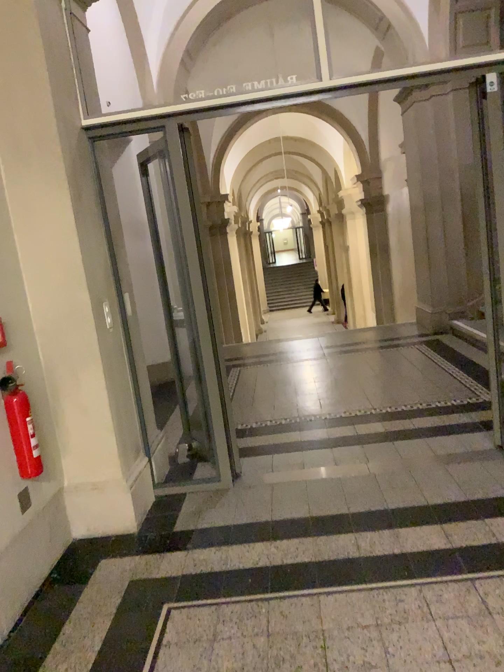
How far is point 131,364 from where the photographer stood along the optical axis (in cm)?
327

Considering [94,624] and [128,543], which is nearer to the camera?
[94,624]

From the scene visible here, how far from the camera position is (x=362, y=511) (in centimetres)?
285

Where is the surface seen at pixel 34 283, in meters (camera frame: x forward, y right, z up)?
(2.81, -1.09, 0.23)

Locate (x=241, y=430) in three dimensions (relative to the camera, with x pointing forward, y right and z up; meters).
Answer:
(4.38, -0.07, -0.80)

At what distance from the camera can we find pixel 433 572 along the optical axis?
2.29m

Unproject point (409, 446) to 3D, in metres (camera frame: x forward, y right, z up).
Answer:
(3.66, 1.04, -0.77)

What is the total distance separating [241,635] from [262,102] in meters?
2.54

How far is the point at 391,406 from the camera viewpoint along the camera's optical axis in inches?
178

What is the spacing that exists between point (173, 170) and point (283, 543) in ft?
6.78

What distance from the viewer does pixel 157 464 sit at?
3469 millimetres

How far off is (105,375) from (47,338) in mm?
346

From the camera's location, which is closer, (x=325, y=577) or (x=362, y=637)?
(x=362, y=637)

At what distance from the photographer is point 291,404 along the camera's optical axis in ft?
16.1

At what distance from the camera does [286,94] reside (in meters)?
3.00

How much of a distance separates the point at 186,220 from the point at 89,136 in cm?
67

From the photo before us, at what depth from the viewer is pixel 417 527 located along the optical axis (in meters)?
2.64

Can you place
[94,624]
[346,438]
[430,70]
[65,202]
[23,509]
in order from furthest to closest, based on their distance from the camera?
[346,438], [430,70], [65,202], [23,509], [94,624]

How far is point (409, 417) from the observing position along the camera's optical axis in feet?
13.8

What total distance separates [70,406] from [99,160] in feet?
4.51

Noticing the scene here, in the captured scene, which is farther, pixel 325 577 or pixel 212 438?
pixel 212 438

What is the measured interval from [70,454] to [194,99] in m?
2.01

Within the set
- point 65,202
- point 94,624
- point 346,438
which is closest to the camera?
point 94,624
